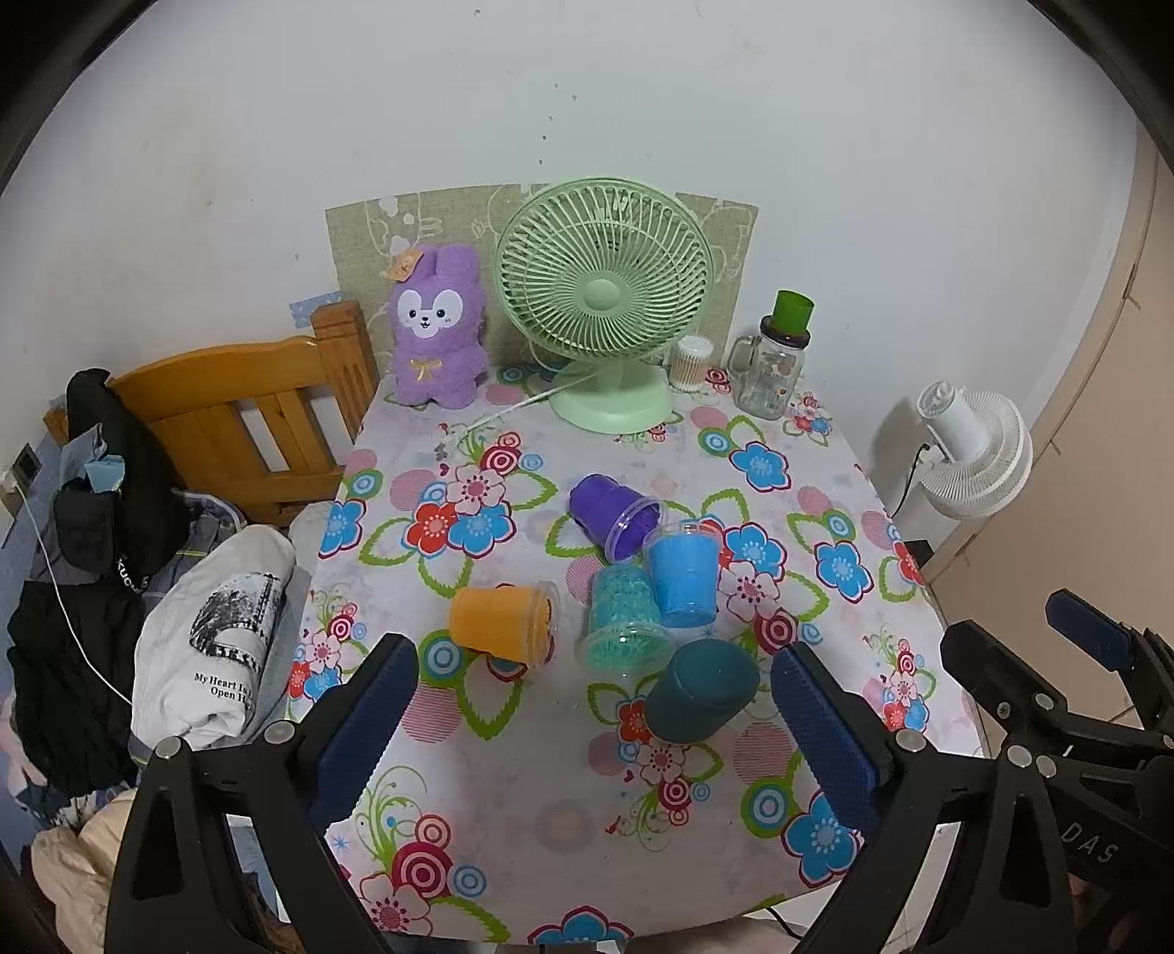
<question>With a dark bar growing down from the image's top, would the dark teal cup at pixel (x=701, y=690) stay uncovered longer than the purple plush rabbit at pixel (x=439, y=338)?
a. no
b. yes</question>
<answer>b.</answer>
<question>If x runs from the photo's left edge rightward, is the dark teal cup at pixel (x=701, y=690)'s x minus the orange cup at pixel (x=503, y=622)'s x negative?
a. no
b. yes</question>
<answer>a.</answer>
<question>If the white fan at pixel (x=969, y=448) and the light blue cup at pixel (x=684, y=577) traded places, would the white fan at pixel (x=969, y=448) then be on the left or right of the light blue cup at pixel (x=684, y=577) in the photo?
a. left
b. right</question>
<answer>a.</answer>
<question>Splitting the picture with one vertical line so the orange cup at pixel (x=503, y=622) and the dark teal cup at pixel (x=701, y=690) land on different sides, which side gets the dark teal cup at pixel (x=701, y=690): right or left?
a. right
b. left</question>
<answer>a.</answer>
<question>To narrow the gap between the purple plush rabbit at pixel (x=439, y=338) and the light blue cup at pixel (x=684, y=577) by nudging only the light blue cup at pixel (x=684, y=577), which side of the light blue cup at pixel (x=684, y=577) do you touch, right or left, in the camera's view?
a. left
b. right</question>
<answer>b.</answer>
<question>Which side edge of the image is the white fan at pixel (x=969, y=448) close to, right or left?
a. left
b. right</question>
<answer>b.</answer>
